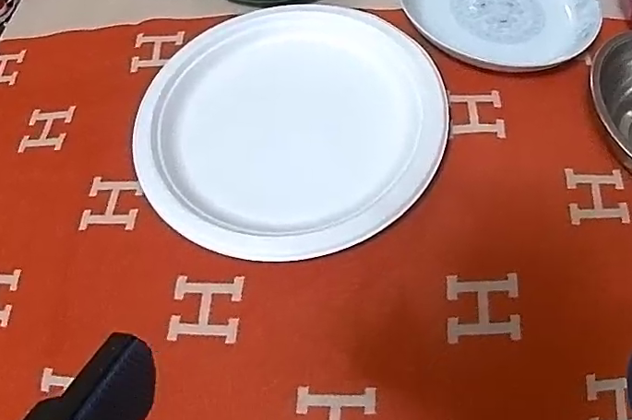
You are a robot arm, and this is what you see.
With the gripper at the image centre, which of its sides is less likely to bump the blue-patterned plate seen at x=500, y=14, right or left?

left

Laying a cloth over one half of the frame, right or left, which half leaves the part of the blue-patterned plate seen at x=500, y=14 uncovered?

left

